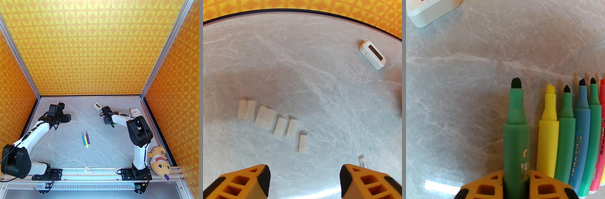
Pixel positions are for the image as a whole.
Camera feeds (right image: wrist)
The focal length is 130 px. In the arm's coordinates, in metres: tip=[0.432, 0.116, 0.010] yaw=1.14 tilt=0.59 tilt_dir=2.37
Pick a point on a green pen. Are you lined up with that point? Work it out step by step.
Green pen: at (515, 136)
Where the gripper would land: (516, 171)
Gap right in the picture ≈ -0.007 m
Gap up in the picture ≈ 0.032 m
Picture right, in the arm's axes = (cos(yaw), sin(yaw)) = (cos(1.14), sin(1.14)) = (0.418, 0.909)
Picture up, in the arm's axes = (-sin(yaw), cos(yaw)) = (-0.909, 0.418)
Move = gap right × picture right + gap up × picture up = -0.007 × (0.418, 0.909) + 0.032 × (-0.909, 0.418) = (-0.032, 0.007) m
Target = tip + move = (0.432, 0.116) + (-0.032, 0.007) = (0.400, 0.123) m
Length of the move = √((-0.032)² + 0.007²) = 0.033 m
Lined up (within 0.02 m)? 0.033 ≥ 0.02, so no
